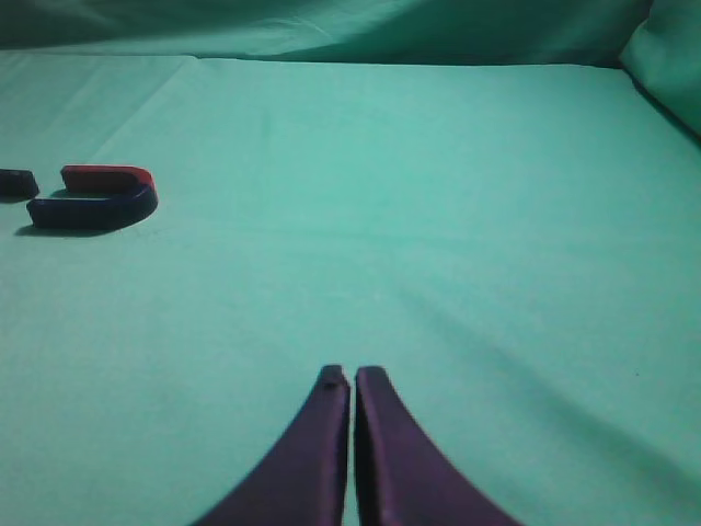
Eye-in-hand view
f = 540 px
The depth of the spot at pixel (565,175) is 44.0 centimeters.
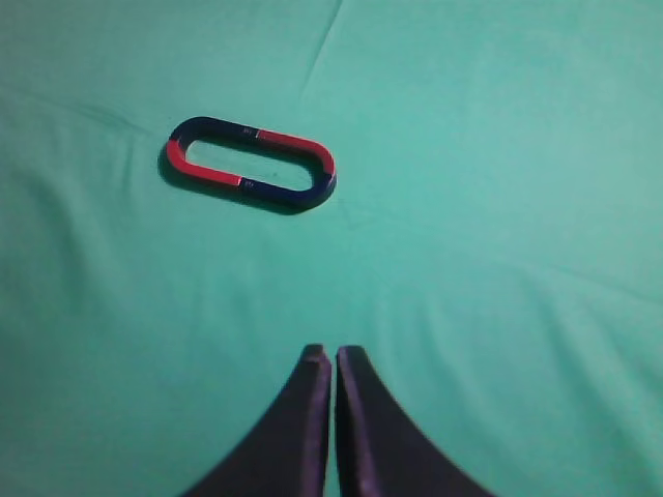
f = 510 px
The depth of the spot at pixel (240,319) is 45.8 centimeters.
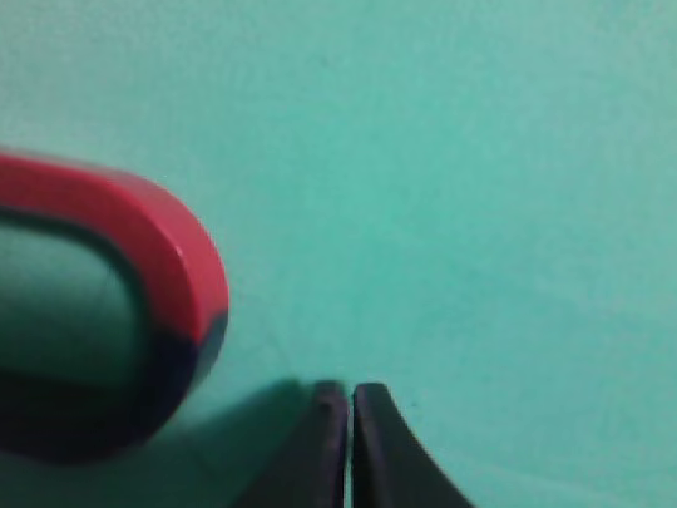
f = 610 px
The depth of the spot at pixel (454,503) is 7.6 centimeters.
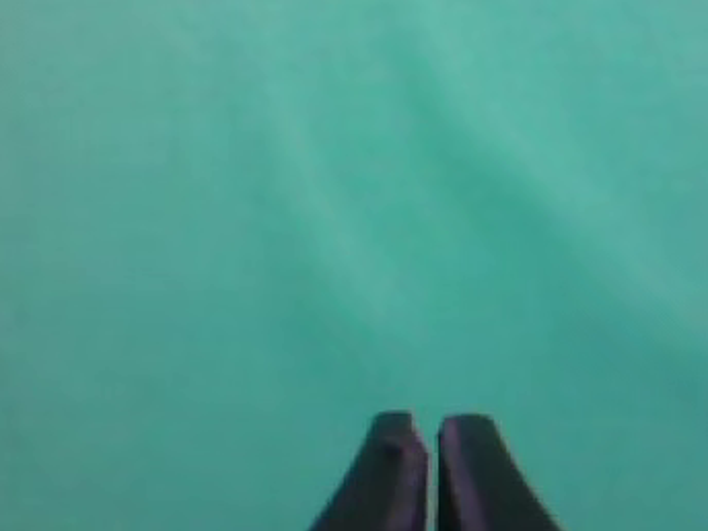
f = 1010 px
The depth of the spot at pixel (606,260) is 25.8 centimeters.
